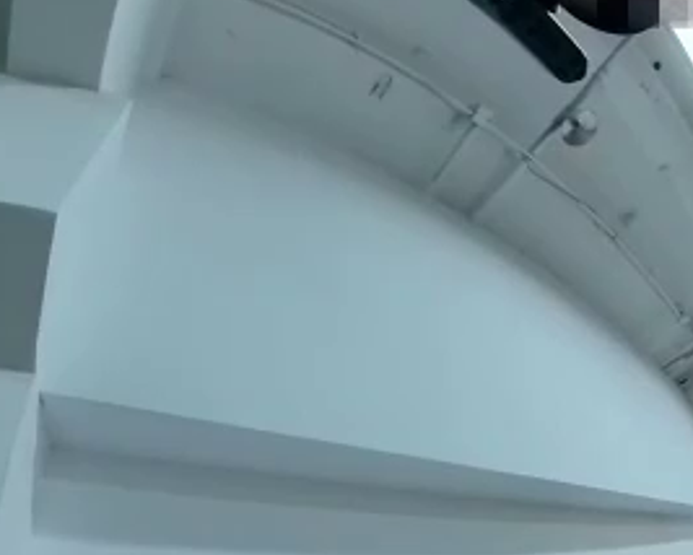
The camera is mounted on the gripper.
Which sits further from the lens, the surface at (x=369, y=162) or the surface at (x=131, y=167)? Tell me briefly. The surface at (x=369, y=162) lies farther out.
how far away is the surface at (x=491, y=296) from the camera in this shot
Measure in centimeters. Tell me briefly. 155 centimeters from the camera.
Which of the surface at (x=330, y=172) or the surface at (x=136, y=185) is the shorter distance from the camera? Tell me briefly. The nearer one is the surface at (x=136, y=185).
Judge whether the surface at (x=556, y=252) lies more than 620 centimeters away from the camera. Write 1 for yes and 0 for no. 0
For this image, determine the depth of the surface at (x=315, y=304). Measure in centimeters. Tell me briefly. Maybe 85 centimeters.
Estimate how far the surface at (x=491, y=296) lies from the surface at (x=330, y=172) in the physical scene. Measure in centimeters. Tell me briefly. Around 77 centimeters, point to point.
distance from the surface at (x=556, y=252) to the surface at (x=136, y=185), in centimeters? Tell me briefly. Estimated: 252 centimeters.
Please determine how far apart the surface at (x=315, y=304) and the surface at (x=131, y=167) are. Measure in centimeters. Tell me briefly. Around 58 centimeters.
